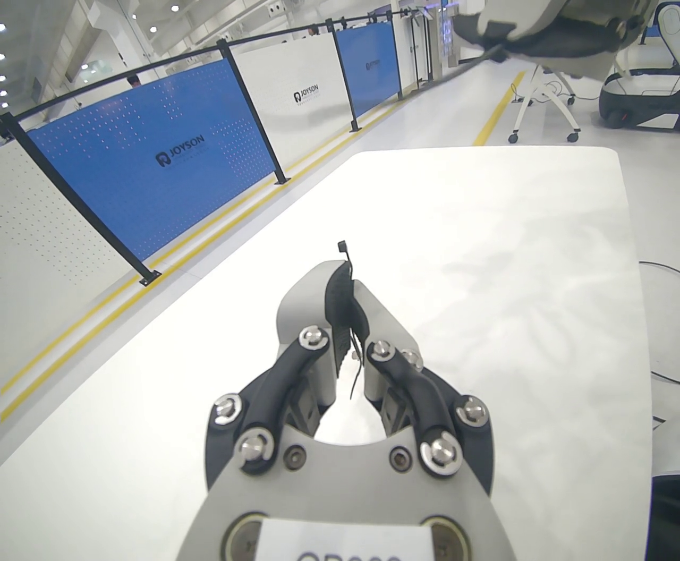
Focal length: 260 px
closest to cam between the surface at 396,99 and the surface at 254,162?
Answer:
the surface at 254,162
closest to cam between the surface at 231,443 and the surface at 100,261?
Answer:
the surface at 231,443
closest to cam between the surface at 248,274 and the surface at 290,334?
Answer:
the surface at 290,334
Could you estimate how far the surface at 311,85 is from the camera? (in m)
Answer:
2.49 meters
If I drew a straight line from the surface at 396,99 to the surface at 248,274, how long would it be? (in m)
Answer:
4.47 meters
